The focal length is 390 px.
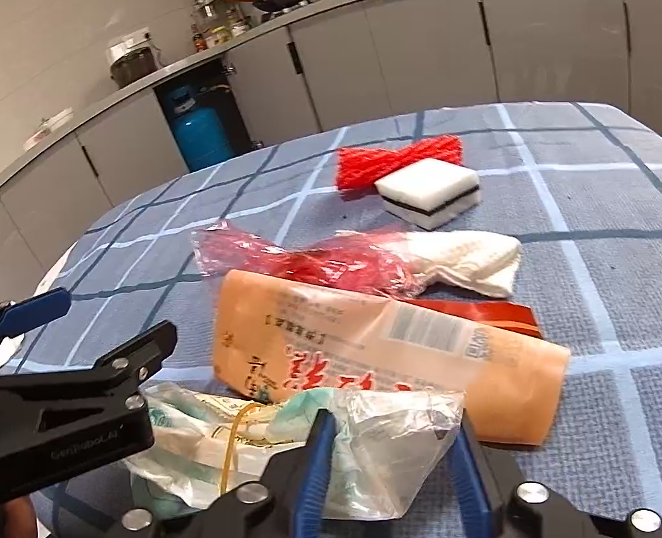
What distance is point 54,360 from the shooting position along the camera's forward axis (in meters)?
0.32

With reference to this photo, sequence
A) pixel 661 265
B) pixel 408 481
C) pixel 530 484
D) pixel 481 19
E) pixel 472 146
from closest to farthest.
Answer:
1. pixel 530 484
2. pixel 408 481
3. pixel 661 265
4. pixel 472 146
5. pixel 481 19

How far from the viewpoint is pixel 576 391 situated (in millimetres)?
135

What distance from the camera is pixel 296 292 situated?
0.18m

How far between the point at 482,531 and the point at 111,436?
4.67 inches

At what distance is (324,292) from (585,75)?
46.01 inches

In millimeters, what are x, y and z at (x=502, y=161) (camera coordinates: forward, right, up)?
(324, 152, 102)

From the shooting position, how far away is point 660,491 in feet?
0.28

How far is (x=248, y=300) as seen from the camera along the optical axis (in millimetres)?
182

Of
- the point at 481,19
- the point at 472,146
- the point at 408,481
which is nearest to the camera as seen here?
the point at 408,481

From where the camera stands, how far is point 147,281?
364mm

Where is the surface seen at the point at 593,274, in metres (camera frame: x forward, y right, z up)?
(0.186, 0.147, 0.001)

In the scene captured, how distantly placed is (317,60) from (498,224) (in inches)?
58.26

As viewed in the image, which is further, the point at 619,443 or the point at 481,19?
the point at 481,19

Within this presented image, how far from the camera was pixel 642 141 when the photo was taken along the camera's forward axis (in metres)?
0.30

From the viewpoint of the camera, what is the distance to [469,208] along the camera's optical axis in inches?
10.89

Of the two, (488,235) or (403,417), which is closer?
(403,417)

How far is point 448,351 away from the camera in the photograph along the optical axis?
0.458 feet

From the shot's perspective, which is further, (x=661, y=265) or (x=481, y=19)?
(x=481, y=19)

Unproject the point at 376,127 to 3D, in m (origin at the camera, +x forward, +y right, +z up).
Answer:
(0.490, 0.055, 0.187)

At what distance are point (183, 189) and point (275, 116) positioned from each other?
1.38 metres

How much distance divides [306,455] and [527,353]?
0.08 m

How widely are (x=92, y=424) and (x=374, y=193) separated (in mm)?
286
